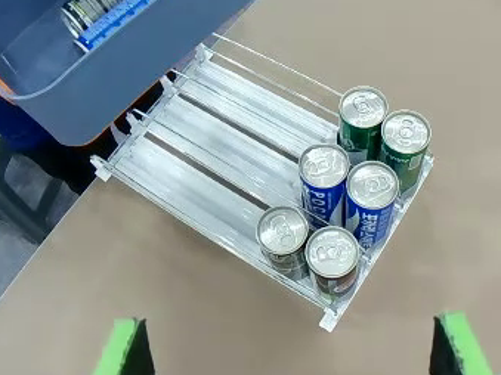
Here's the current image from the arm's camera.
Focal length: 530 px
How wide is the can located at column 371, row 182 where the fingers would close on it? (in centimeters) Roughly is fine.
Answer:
5
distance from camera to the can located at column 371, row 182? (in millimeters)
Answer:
515
